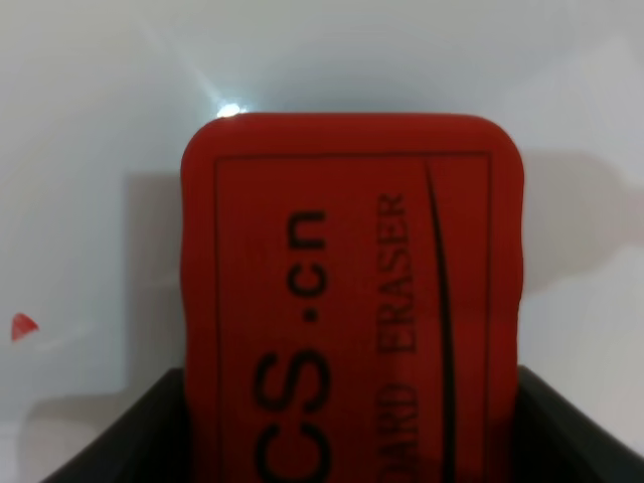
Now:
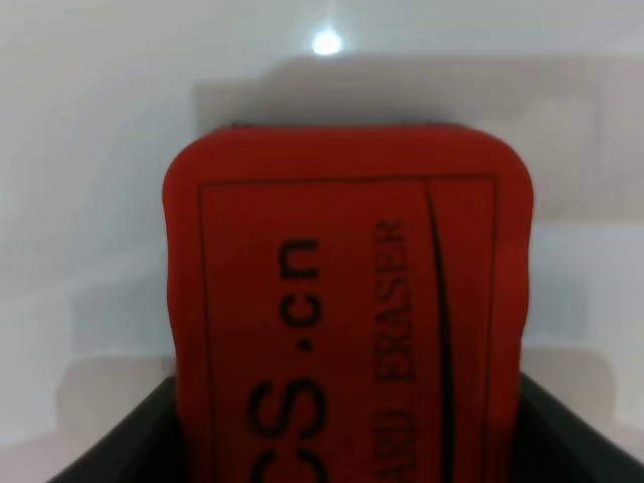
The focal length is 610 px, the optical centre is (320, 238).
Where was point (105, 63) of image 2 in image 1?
out of view
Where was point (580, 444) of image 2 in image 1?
on the gripper
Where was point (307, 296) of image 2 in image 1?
moved
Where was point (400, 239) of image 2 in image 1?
moved
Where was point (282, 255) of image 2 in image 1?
moved
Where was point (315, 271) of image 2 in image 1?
moved
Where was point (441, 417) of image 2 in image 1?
moved
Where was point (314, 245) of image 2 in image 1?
moved
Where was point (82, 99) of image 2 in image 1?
out of view
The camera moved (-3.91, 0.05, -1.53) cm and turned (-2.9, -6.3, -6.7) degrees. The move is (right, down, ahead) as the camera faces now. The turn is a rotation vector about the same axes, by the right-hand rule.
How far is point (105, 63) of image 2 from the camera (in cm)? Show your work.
Same point in image 1: out of view, so can't triangulate
Depth ~ 9.9 cm
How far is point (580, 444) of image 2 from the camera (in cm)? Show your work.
Same point in image 1: it moves with the camera, so can't triangulate
Depth ~ 8.0 cm
